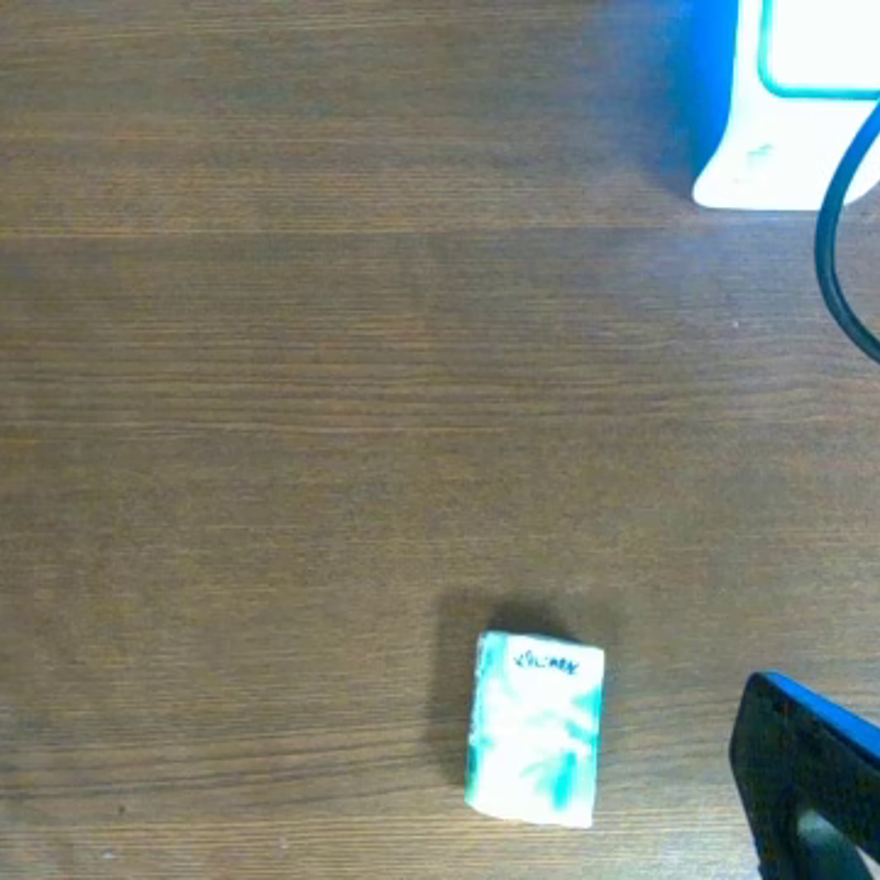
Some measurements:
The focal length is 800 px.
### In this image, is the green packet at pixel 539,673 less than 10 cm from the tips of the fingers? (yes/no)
no

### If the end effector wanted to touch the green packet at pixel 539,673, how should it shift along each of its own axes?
right 8.2 cm, down 17.0 cm, forward 19.6 cm

